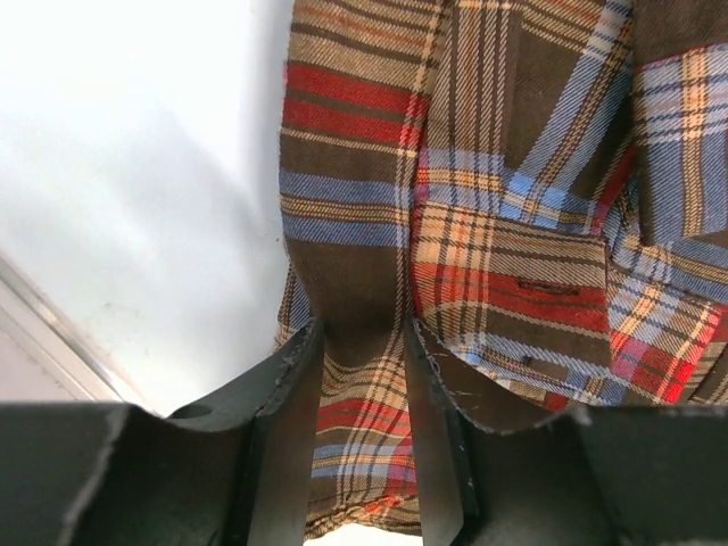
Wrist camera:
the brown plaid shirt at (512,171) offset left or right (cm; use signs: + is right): 5
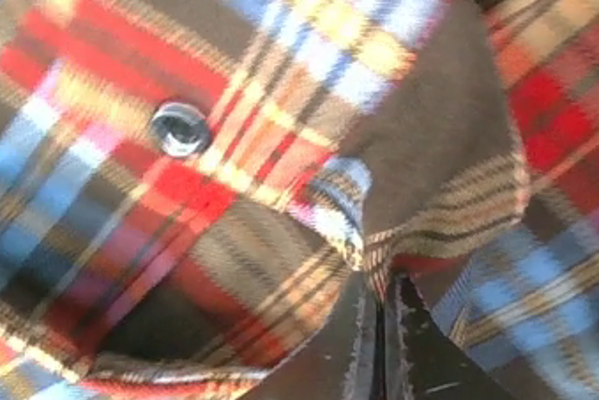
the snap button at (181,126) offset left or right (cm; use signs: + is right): -4
